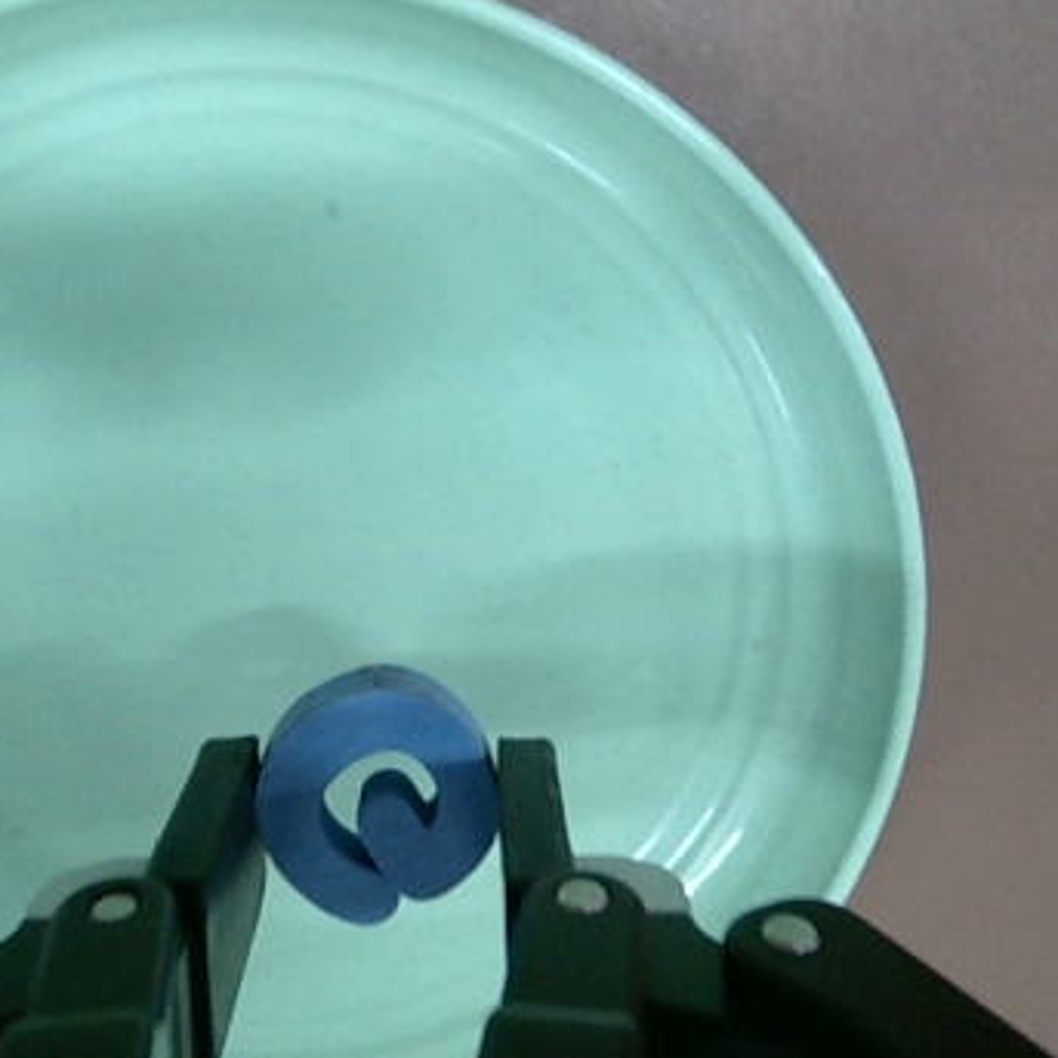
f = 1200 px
### How far should the jaws open to grab the small blue letter located at (377, 822)?
A. 7 centimeters
B. 5 centimeters
C. 11 centimeters
D. 3 centimeters
D

### What's the range from the camera to the small blue letter located at (377, 822)?
A. 61 centimeters
B. 31 centimeters
C. 15 centimeters
C

